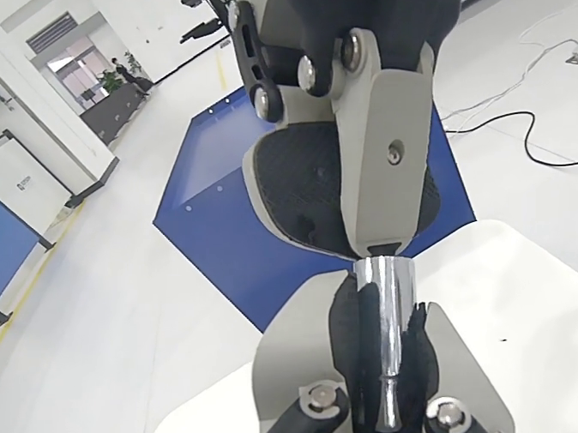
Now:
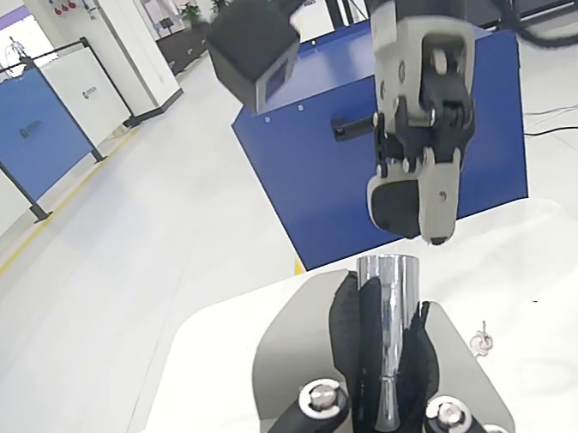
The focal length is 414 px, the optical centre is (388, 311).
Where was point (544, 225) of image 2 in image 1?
[494, 247]
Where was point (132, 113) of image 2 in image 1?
[72, 193]
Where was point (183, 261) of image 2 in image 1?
[153, 335]
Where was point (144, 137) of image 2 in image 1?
[90, 213]
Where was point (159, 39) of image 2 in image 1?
[84, 113]
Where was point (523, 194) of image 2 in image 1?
[469, 218]
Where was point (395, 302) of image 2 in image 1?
moved
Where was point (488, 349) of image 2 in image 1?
hidden
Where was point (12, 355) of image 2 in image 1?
out of view
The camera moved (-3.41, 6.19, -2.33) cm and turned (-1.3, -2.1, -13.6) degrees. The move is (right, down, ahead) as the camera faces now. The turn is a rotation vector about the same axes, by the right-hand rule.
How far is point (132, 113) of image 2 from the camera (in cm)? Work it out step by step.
In image 1: (72, 193)
Lens distortion: too large to triangulate
Depth ≈ 531.2 cm
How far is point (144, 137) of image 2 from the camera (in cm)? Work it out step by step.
In image 1: (90, 213)
Lens distortion: too large to triangulate
Depth ≈ 481.4 cm
